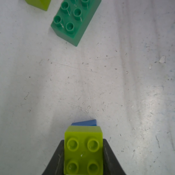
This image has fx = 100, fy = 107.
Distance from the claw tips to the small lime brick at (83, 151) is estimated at 2.3 cm.
